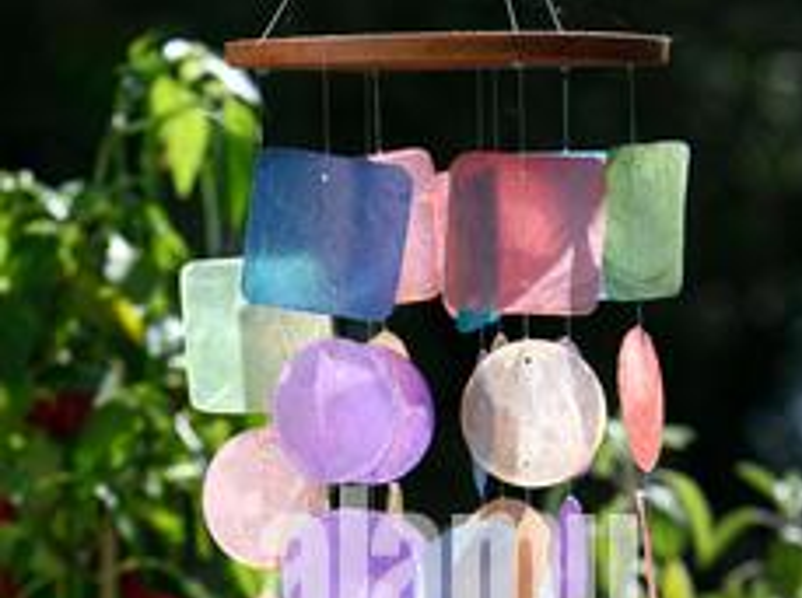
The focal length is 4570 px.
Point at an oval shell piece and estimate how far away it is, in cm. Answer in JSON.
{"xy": [534, 414], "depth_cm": 143.9}
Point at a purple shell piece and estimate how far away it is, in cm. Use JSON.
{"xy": [351, 414], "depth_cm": 144.4}
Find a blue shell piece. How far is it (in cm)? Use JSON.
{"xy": [327, 232], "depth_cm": 143.6}
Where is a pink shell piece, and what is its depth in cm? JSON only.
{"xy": [523, 232], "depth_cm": 144.0}
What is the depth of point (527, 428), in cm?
143.9
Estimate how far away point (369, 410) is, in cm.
144.6
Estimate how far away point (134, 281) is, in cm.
193.4
